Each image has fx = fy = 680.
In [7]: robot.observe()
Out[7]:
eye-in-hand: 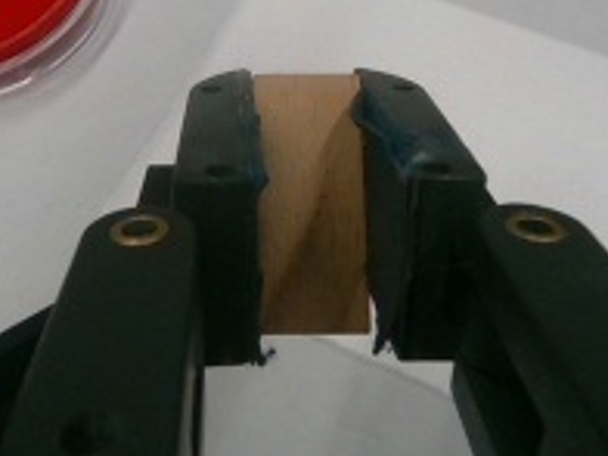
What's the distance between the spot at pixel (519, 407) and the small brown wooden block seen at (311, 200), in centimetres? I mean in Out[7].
4.2 cm.
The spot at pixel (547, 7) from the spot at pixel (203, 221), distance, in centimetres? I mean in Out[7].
15.0 cm.
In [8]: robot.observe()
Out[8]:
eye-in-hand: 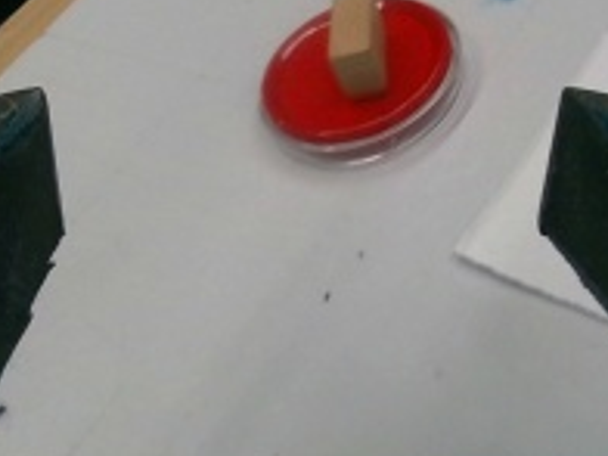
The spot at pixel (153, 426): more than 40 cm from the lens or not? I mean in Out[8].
No.
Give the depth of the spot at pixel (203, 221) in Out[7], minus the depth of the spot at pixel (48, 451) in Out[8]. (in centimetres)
-14.5 cm.
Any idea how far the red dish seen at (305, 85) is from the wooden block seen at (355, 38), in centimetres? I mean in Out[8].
3.8 cm.
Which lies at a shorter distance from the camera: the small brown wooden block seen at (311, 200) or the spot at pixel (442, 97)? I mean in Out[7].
The small brown wooden block seen at (311, 200).
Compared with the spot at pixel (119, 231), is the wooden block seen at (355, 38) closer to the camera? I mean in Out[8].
Yes.
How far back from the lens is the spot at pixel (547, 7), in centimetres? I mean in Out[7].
19.1 cm.
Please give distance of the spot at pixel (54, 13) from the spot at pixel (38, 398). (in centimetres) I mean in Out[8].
30.5 cm.
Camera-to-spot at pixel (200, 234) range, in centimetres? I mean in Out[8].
25.7 cm.
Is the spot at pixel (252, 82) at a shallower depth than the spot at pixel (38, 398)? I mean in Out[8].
No.
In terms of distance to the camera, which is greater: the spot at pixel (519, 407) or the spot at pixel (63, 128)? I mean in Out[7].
The spot at pixel (63, 128).
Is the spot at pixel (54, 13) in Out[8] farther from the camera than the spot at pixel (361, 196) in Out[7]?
Yes.
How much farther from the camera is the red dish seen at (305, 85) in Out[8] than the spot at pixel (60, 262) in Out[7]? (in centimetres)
9.5 cm.
